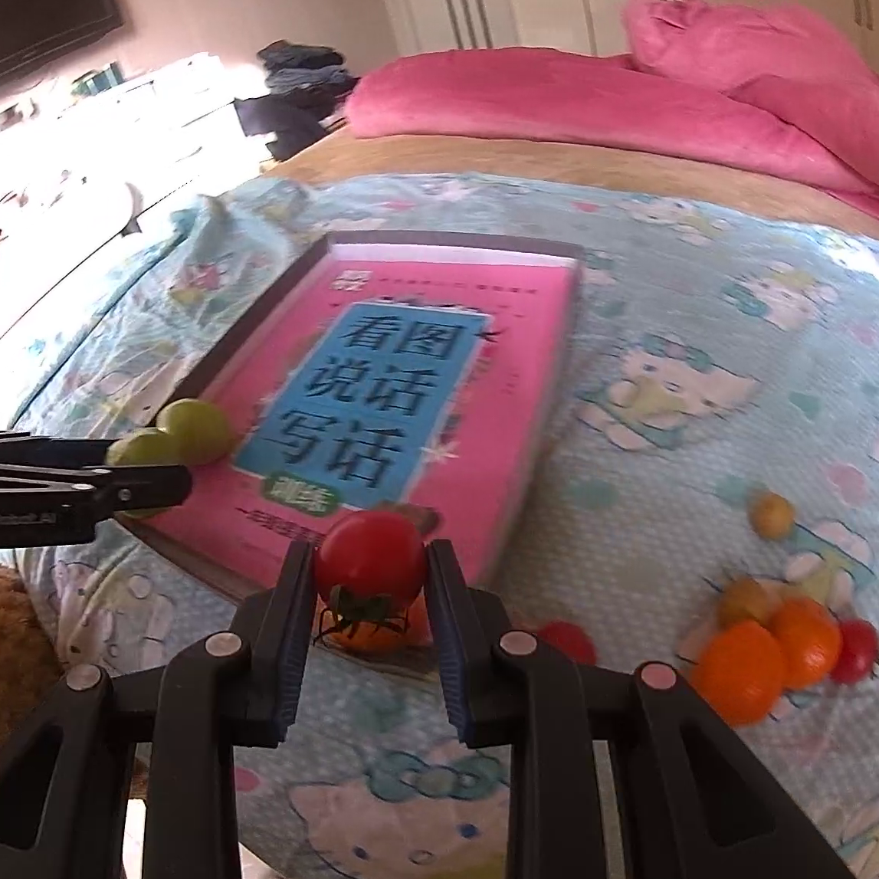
Prompt: If the camera were focused on the cherry tomato at x=371, y=555, would switching to the small red tomato at x=567, y=635 mean focusing farther away?
Response: yes

Prompt: Which way would a fan aimed from the cherry tomato at x=371, y=555 at the orange at x=737, y=677 push the air, right or left as seen by the camera?
Response: right

Prompt: If the orange at x=737, y=677 is to end up where the small red tomato at x=567, y=635 is now, must it go left or right in the camera view?
Response: left

Prompt: To pan the camera from the cherry tomato at x=371, y=555 toward the small red tomato at x=567, y=635, which way should it not turn, left or right?
Response: left

Prompt: Suppose the small red tomato at x=567, y=635 were placed in the cherry tomato at x=371, y=555's spot. Would it appear smaller in the camera image than it does now?
Response: no

